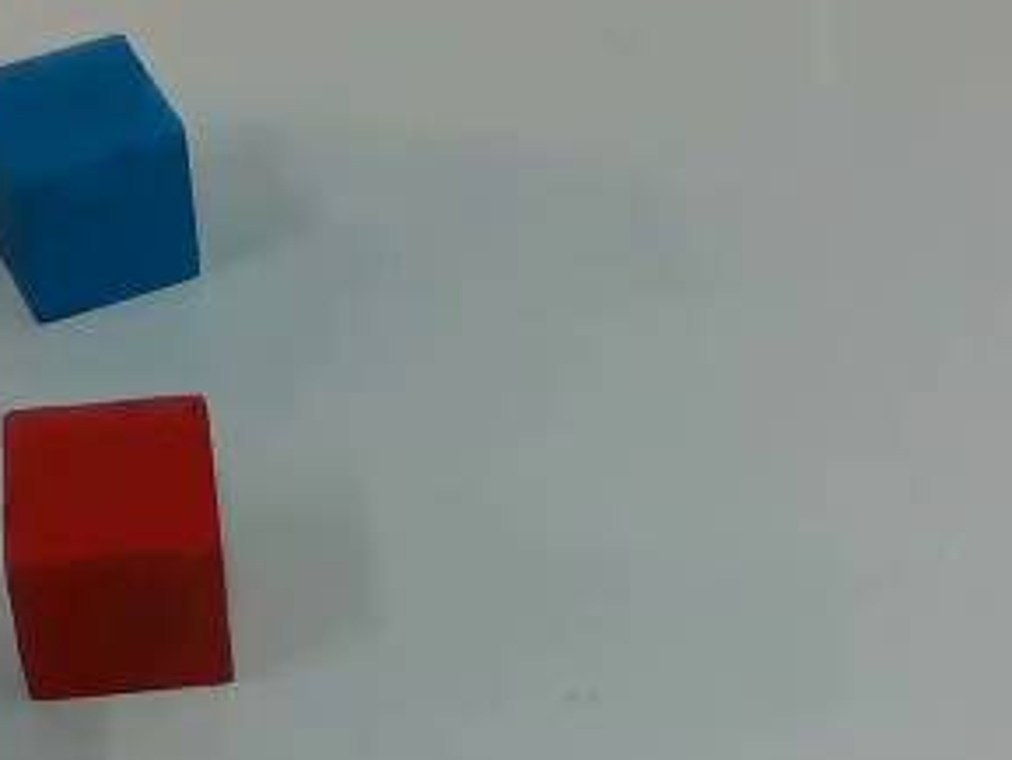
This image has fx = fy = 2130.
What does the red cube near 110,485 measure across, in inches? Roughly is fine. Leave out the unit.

2

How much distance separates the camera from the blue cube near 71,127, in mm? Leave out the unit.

557

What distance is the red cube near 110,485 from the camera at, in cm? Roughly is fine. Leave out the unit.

47

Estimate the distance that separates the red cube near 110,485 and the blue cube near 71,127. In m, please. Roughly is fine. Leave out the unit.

0.13

